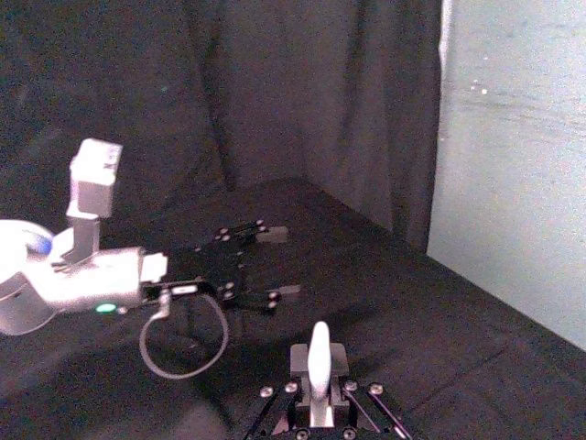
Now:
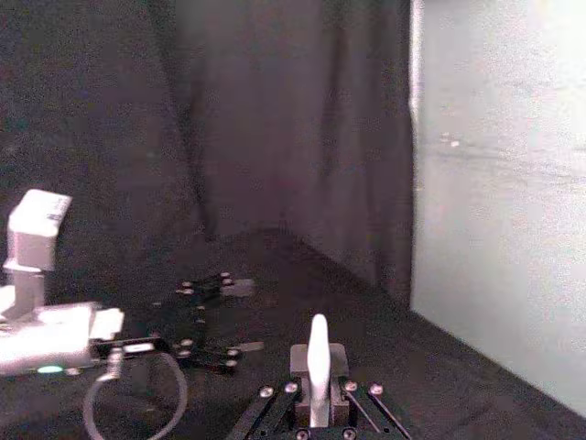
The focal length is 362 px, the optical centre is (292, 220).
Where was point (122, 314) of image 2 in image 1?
[166, 259]
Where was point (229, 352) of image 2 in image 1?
[269, 294]
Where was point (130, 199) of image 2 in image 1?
[154, 146]
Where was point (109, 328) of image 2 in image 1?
[157, 272]
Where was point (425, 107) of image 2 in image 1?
[454, 52]
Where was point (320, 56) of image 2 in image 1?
out of view
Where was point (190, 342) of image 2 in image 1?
[233, 285]
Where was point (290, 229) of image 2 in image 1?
[310, 177]
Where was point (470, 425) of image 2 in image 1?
[488, 362]
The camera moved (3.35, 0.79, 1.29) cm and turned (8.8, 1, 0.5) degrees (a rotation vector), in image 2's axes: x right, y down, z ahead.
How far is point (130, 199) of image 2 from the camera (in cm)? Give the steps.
Same point in image 1: (154, 146)
Lens distortion: small
With the camera's turn undone = (154, 146) rotated by (-8.8, -1, -0.5) degrees = (149, 203)
Disparity in x = 149 - 130 = 19 px
Pixels from centre = 149 - 292 = -143 px
Depth = (focal length · move right - pixels from centre · move ahead) / disparity = (362 · 3.35 - (-143) · 1.29) / 19 = (1212.7 - (-184.47)) / 19 = 1397.17 / 19 = 73.5 cm
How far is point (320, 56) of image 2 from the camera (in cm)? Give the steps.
Same point in image 1: out of view, so can't triangulate
Depth ≈ 75.0 cm
